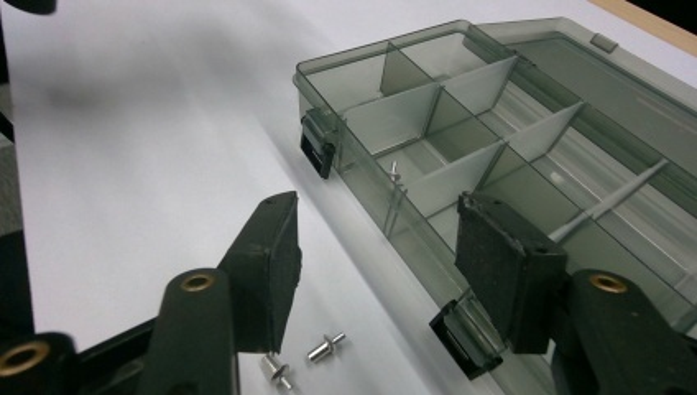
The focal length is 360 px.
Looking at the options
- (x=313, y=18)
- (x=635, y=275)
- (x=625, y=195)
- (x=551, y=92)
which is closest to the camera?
(x=635, y=275)

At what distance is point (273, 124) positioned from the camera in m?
0.228

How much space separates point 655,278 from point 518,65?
14.1cm

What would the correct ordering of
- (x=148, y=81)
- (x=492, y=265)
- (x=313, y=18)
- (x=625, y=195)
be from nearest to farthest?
(x=492, y=265), (x=625, y=195), (x=148, y=81), (x=313, y=18)

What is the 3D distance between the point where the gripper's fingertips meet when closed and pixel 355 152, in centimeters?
6.3

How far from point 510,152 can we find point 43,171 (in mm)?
246

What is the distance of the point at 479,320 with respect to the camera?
126 mm

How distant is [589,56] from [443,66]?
137 millimetres

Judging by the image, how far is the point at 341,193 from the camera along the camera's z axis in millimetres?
199

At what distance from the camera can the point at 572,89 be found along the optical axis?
0.267 meters

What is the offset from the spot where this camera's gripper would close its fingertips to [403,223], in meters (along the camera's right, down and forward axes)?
(0.015, 0.005, 0.043)

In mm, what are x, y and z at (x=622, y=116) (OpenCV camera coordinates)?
(196, -58, 254)

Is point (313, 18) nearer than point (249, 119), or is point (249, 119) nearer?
point (249, 119)

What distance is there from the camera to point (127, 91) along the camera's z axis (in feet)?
0.779

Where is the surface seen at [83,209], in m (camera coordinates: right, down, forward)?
(-0.136, 0.007, 0.182)

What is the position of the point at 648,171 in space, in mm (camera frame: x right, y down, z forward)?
(141, -12, 167)

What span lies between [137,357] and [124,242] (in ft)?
0.428

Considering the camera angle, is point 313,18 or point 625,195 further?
point 313,18

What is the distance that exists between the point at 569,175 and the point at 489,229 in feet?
0.561

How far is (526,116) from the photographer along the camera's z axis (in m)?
0.234

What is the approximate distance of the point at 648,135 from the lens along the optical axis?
0.795 ft

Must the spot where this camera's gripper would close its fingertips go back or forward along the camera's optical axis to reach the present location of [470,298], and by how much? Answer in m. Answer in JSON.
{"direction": "forward", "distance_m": 0.018}

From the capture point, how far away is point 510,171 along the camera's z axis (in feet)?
0.578

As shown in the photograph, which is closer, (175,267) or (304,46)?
(175,267)

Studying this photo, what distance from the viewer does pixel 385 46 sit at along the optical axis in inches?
8.68

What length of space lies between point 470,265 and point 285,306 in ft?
0.157

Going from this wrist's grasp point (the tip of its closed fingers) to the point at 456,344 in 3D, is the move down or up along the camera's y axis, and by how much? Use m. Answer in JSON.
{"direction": "down", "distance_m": 0.053}
